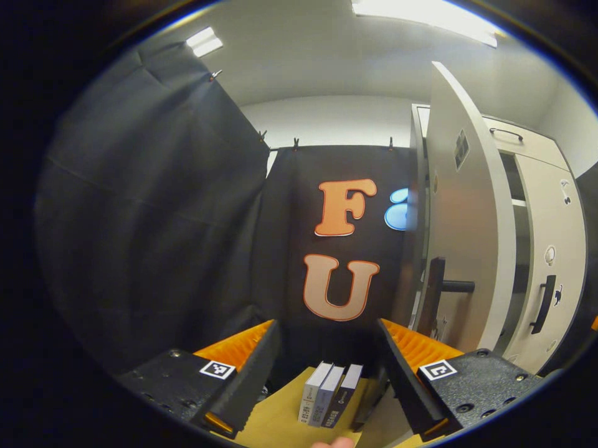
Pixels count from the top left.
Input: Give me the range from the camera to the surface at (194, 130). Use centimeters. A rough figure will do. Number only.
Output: 54
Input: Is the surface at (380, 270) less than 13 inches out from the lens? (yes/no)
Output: no
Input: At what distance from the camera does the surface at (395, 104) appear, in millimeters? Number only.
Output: 1692
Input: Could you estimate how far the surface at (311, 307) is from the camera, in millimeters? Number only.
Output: 791
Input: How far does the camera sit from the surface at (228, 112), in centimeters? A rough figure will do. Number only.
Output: 68
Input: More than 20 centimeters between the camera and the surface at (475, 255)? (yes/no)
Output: no
